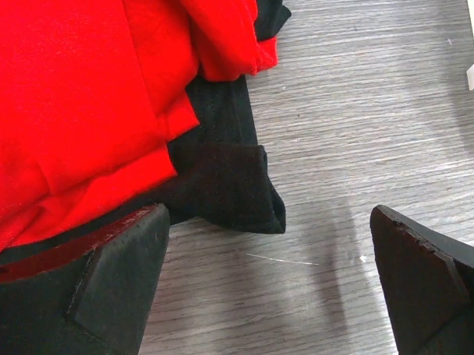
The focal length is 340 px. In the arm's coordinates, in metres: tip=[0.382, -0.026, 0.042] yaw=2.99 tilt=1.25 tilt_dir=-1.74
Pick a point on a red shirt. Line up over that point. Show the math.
Red shirt: pixel (46, 98)
Spot straight below the gripper: (269, 210)
Gap right in the picture ≈ -0.079 m
Gap up in the picture ≈ 0.028 m
Picture right, in the arm's axes = (cos(yaw), sin(yaw)) = (cos(2.99), sin(2.99)) = (-0.989, 0.151)
Picture up, in the arm's axes = (-sin(yaw), cos(yaw)) = (-0.151, -0.989)
Move = gap right × picture right + gap up × picture up = -0.079 × (-0.989, 0.151) + 0.028 × (-0.151, -0.989) = (0.074, -0.040) m
Goal = tip + move = (0.382, -0.026) + (0.074, -0.040) = (0.456, -0.066) m
Distance to move = √(0.074² + (-0.040)²) = 0.084 m
Lined up already (within 0.02 m)? 0.084 ≥ 0.02, so no
